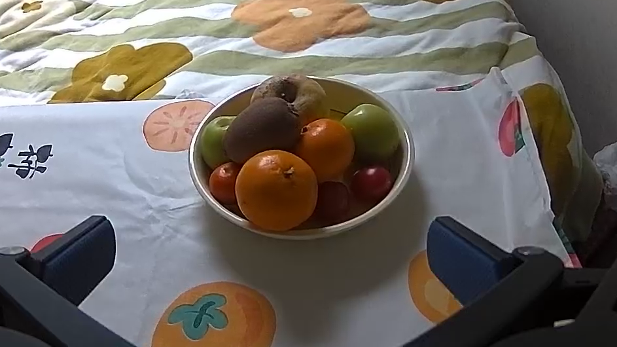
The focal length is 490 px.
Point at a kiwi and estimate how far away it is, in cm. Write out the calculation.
Location: (266, 126)
Endpoints: (224, 139), (297, 118)
Apparent size = sqrt((297 - 224)**2 + (139 - 118)**2) = 76 px
Physical size ~ 6.2 cm
Distance = focal length * physical size / apparent size = 490 * 6.2 / 76 = 40.0 cm
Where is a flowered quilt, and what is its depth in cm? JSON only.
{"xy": [383, 8], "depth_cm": 104.1}
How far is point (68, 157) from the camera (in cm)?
49.7
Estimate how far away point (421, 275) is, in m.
0.36
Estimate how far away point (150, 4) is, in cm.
114.5
